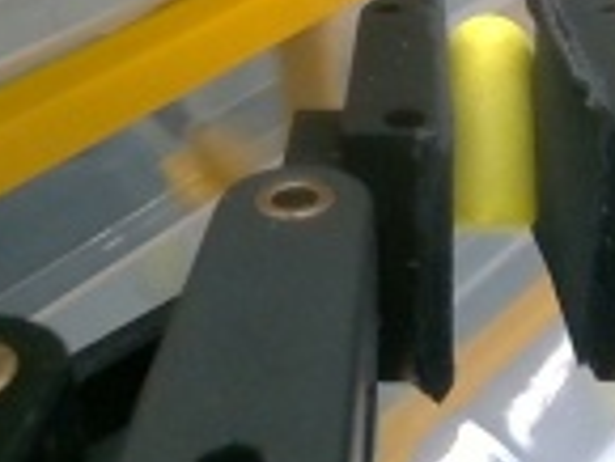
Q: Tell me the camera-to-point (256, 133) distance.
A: Approximately 7.0 inches
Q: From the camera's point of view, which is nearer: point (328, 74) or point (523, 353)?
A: Point (328, 74)
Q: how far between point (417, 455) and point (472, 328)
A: Approximately 1.9 inches
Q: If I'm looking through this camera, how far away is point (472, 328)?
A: Approximately 12.7 inches
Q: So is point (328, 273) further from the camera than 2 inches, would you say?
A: Yep
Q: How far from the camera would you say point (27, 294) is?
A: Approximately 6.4 inches
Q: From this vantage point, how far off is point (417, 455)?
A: Approximately 12.8 inches
